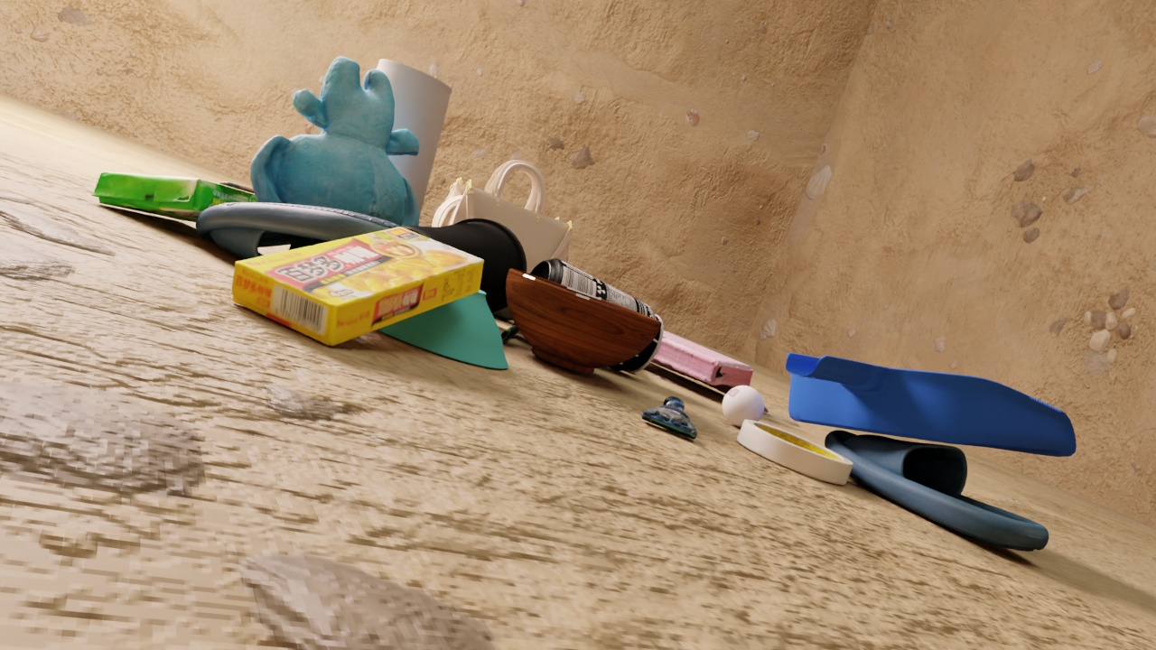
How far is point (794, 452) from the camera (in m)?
0.678
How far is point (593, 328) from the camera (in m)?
0.723
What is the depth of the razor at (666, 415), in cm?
66.4
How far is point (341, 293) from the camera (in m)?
0.505
